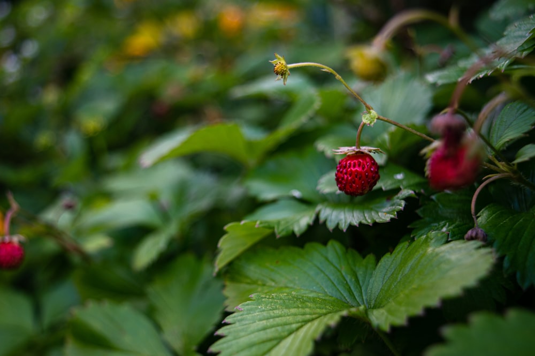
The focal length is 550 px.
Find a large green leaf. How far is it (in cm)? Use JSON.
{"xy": [199, 143], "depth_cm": 18.7}
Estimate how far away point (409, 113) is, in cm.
16.8
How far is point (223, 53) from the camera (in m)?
0.349
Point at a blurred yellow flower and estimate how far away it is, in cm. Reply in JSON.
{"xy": [143, 39], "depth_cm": 35.6}
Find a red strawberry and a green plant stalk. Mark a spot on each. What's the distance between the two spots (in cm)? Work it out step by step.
Red strawberry: at (453, 167), depth ≈ 11.4 cm
Green plant stalk: at (357, 96), depth ≈ 12.6 cm
Gap in the image plane ≈ 2.4 cm
Depth gap = 12.6 − 11.4 = 1.2 cm
Straight-line distance = √(gap in the image plane² + depth gap²) = √(2.4² + 1.2²) = 2.7 cm
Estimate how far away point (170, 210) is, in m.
0.208
